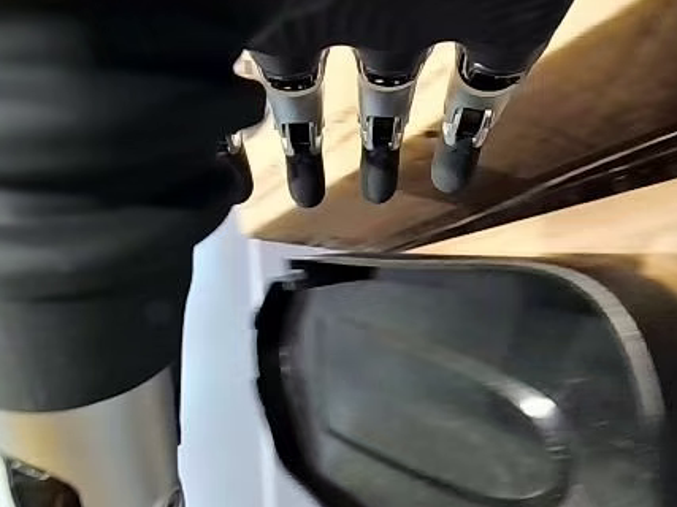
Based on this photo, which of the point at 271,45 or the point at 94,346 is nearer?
the point at 94,346

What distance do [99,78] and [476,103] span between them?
0.10 meters

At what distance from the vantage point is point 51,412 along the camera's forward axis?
0.06 metres

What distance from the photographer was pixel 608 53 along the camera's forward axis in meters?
0.16

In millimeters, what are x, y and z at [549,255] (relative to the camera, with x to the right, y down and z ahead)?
(84, 1, 198)

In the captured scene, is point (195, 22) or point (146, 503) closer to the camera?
point (195, 22)

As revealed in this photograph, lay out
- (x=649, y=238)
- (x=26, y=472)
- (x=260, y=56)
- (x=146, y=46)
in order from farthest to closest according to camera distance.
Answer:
(x=649, y=238)
(x=260, y=56)
(x=26, y=472)
(x=146, y=46)

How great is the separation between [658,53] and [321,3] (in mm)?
140

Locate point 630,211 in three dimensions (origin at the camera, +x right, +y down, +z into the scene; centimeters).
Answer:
(9.9, -1.4, 16.8)

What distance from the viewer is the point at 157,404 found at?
2.81 inches

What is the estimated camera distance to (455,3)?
0.08 meters

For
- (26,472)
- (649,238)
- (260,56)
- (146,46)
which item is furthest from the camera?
(649,238)

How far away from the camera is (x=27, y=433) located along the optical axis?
6.5 cm

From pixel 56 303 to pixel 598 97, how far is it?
0.19 meters

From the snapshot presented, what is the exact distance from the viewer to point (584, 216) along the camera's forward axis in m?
0.18

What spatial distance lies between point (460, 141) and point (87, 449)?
0.12 metres

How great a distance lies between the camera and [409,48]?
0.296 feet

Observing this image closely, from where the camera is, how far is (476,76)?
0.12m

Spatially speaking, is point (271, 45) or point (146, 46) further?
point (271, 45)

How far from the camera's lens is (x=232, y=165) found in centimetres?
6.5

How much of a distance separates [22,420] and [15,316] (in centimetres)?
1.7

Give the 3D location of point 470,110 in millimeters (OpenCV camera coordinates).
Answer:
(35, -38, 136)

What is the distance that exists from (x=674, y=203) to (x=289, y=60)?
0.13m
